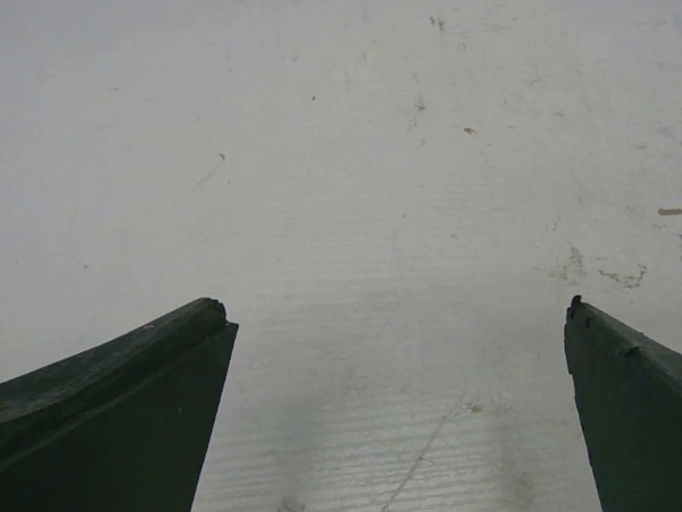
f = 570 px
[request] What's the camera depth reading for pixel (143, 399) in centimetres?
[reply] 10.7
[request] Which one is closer to the lens, pixel (606, 317) or pixel (463, 75), in this image?
[reply] pixel (606, 317)
[request] i need the depth for pixel (554, 124)
(Unit: centimetres)
[reply] 26.1
[request] What is the true 3D distance from pixel (143, 399) to pixel (330, 424) in centimetres?
[reply] 11.0
[request] For this image, determine the depth of pixel (89, 219). (Unit: centimetres)
[reply] 26.1
[request] I'd like the distance from the camera to pixel (71, 429). (Unit: centimetres)
[reply] 8.7
[request] What is the distance between the camera and pixel (330, 424) in centimetres?
[reply] 20.7
